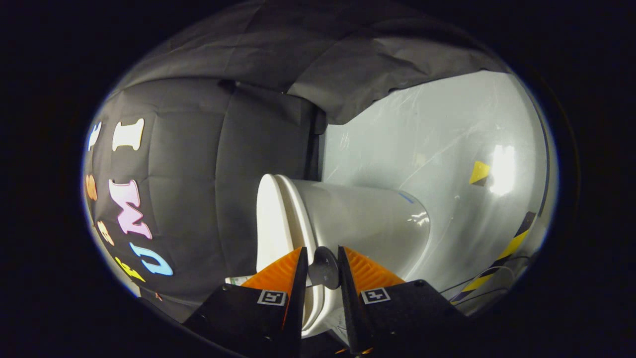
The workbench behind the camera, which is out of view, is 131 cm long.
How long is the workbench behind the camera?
131 cm
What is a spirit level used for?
It is used to check whether a surface is perfectly horizontal or vertical.
distance from camera to the surface at x=202, y=120, in centimeters? No need to be exact. Leave out the unit.
46
does the pale glossy floor at pixel x=437, y=134 sit closer to the lens than the surface at x=288, y=83 does
yes
Say how much deeper the black cloth wall at pixel x=238, y=164 sits than the surface at x=437, y=154. I need it in centimeters. No need to be exact. Leave out the unit.
29
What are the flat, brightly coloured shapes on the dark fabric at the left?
Letters of the alphabet
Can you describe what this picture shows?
A fisheye view shows a two-fingered gripper in front of a white rounded container on its side, with dark fabric bearing colourful letters on the left and a pale shiny surface on the right.
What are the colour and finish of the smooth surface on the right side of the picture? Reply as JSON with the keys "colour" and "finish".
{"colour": "pale grey", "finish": "glossy"}
